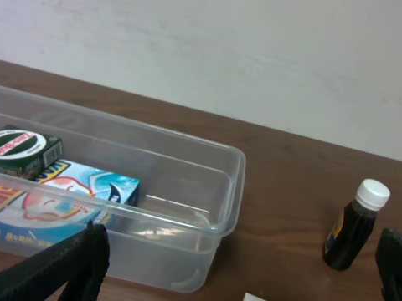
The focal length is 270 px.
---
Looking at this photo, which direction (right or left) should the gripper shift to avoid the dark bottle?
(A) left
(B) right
(A)
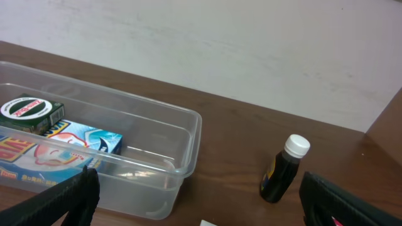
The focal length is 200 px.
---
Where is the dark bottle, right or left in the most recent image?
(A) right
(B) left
(A)
